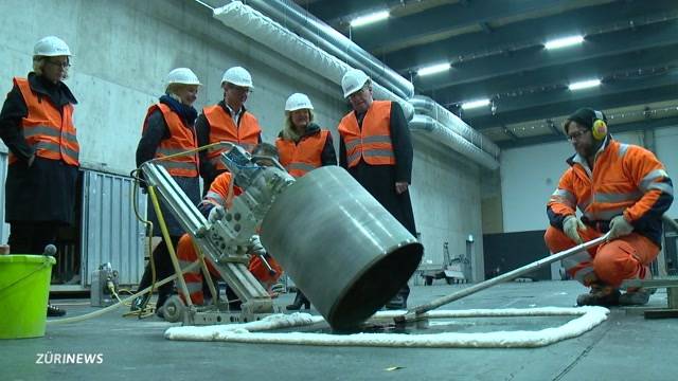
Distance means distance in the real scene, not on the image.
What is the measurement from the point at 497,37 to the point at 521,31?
380mm

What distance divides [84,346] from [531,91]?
40.6 feet

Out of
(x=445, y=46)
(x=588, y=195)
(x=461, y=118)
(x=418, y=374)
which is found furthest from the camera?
(x=461, y=118)

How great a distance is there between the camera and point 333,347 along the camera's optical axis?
155 cm

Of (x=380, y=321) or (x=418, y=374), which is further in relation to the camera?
(x=380, y=321)

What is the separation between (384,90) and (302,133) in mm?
5970

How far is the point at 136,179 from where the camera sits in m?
2.64

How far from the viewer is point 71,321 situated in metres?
2.32

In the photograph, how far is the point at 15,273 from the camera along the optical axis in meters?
1.87

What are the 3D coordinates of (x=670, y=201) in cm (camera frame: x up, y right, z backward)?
(-5, 148, -280)

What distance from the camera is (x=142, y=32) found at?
21.8 feet

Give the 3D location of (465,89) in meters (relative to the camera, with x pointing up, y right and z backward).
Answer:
(2.02, 2.53, -12.50)

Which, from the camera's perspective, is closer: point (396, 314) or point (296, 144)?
point (396, 314)

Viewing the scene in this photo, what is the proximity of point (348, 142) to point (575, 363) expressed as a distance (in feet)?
7.96

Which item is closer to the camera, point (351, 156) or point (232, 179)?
point (232, 179)

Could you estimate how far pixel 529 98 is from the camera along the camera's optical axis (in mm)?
13008

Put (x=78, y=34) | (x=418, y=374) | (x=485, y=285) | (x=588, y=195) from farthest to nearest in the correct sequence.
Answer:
(x=78, y=34) > (x=588, y=195) > (x=485, y=285) > (x=418, y=374)

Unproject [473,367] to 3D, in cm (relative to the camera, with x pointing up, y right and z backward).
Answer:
(-33, 25, -116)

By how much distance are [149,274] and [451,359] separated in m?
2.47

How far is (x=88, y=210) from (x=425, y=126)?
649 cm

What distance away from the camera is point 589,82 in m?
12.0

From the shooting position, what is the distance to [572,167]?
10.4ft

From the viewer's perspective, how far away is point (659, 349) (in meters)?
1.34
